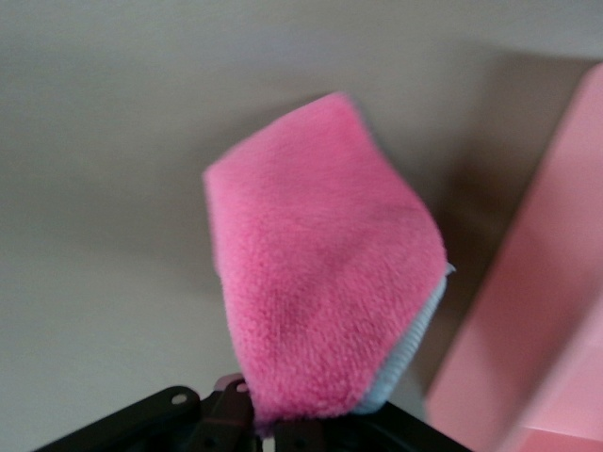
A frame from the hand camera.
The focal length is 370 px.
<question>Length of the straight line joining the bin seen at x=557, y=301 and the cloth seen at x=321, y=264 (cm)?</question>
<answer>The actual distance between the bin seen at x=557, y=301 and the cloth seen at x=321, y=264 is close to 14.7 centimetres.</answer>
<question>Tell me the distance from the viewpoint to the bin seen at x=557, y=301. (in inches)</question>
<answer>The distance between the lens and the bin seen at x=557, y=301 is 7.7 inches.</answer>
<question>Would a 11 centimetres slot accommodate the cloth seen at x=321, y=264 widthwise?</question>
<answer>yes</answer>
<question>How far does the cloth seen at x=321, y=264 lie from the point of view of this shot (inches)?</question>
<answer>The camera is separated from the cloth seen at x=321, y=264 by 5.3 inches.</answer>
